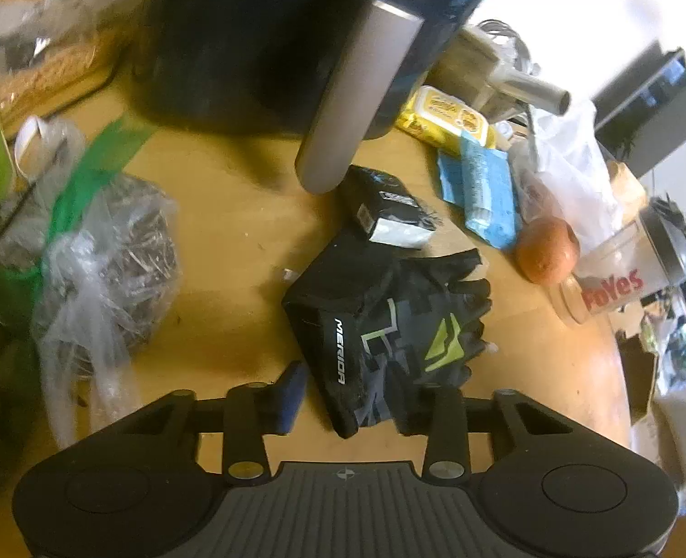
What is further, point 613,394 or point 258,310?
point 613,394

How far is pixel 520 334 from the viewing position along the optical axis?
0.283 metres

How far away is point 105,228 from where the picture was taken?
0.459 ft

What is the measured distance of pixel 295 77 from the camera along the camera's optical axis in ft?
0.625

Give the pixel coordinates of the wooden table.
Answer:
(239, 215)

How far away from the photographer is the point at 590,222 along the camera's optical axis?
318mm

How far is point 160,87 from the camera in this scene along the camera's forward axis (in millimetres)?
186

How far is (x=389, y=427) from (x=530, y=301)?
220 millimetres

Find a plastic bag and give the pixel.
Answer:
[106,271]

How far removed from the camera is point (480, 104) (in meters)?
0.358

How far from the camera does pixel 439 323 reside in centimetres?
21.0

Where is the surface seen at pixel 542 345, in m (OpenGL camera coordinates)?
(0.200, -0.066, -0.293)

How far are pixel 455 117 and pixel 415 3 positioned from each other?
210 millimetres

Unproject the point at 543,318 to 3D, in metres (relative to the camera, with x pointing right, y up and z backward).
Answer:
(0.212, -0.041, -0.313)

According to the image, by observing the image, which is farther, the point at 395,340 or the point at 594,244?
the point at 594,244

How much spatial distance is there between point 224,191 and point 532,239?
11.31 inches

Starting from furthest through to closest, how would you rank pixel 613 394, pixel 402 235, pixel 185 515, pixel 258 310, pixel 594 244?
pixel 613 394, pixel 594 244, pixel 402 235, pixel 258 310, pixel 185 515

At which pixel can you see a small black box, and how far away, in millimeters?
(385, 211), 208 millimeters

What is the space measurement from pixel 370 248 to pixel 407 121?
0.206 metres

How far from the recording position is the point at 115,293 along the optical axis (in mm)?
137
